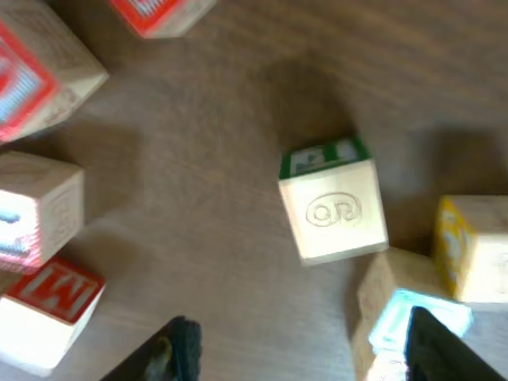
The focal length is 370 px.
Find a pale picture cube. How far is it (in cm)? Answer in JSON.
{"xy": [328, 176], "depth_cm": 11.5}
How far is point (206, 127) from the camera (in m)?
0.142
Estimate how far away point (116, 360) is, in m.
0.200
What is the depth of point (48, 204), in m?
0.132
